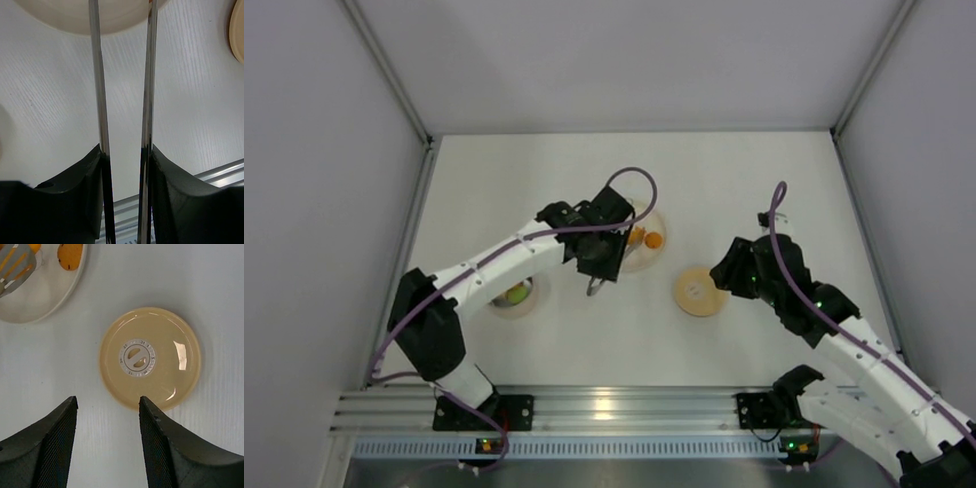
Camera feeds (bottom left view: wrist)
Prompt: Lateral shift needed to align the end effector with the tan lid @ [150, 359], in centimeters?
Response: right by 4.5 centimeters

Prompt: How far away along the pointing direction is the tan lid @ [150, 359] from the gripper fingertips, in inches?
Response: 4.0 inches

